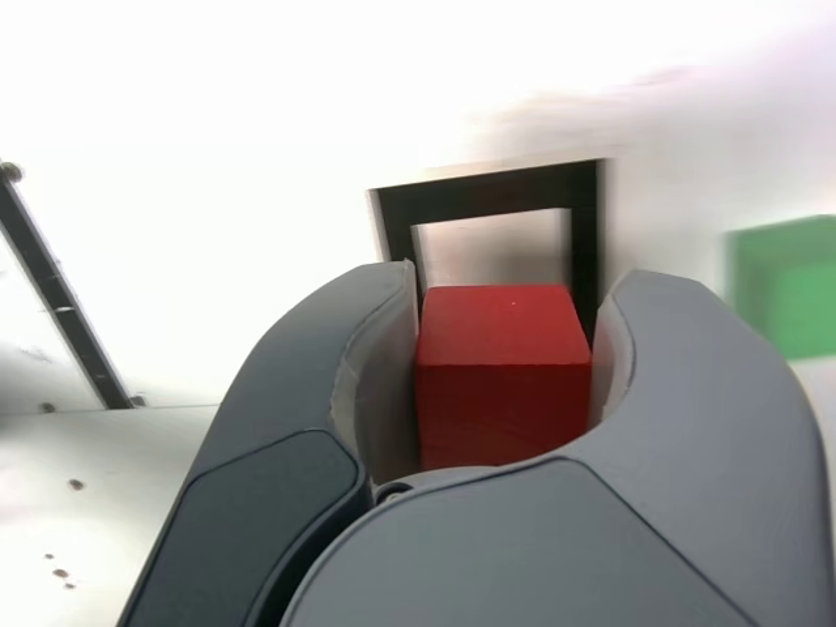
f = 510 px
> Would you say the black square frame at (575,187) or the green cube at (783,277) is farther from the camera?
black square frame
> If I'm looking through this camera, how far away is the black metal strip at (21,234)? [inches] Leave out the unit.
10.0
